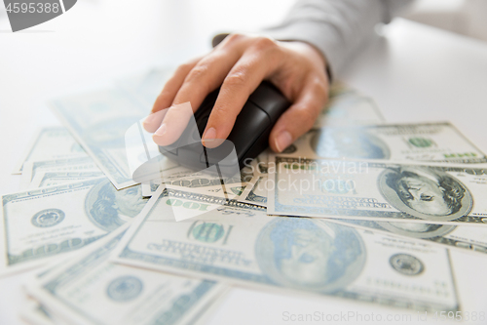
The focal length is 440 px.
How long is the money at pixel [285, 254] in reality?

roughly 0.152 m

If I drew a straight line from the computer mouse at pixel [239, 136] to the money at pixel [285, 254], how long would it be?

roughly 0.078 m

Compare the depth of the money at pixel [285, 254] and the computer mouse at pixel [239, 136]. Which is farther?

the computer mouse

